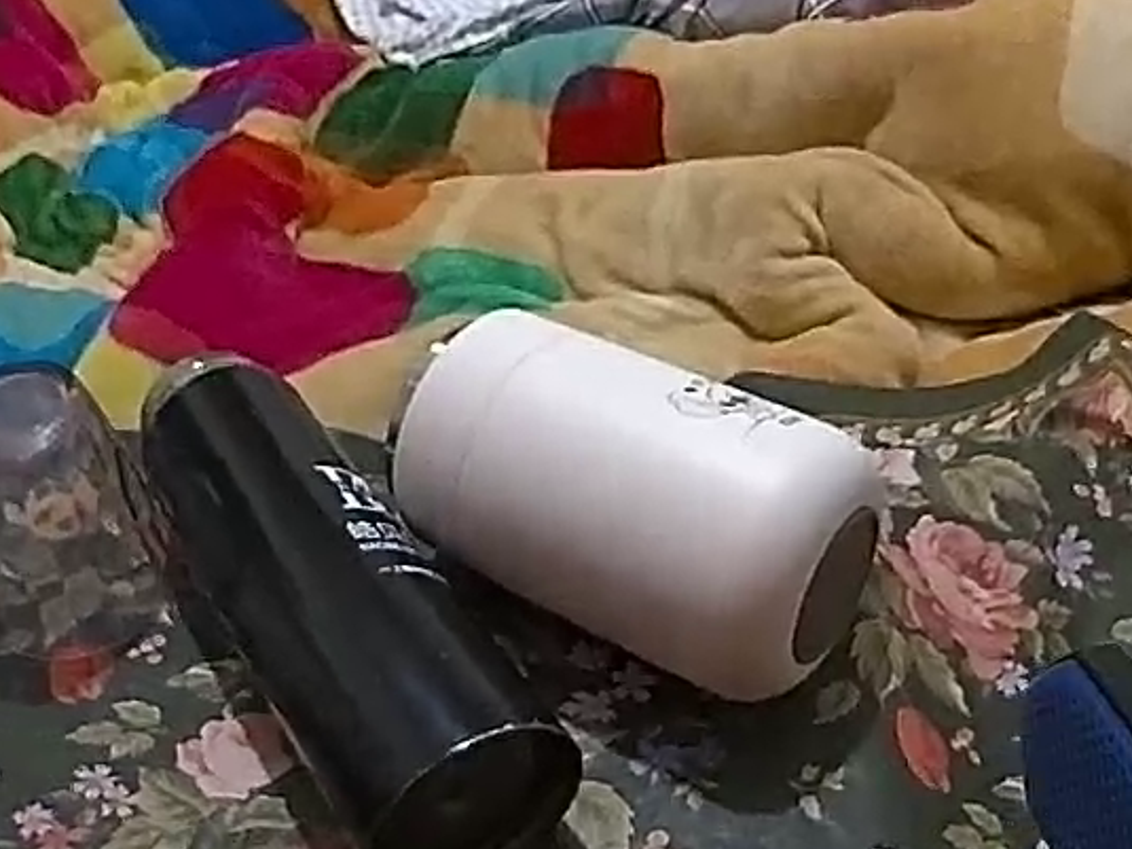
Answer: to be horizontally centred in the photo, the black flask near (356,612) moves right.
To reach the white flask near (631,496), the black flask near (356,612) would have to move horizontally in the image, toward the right.
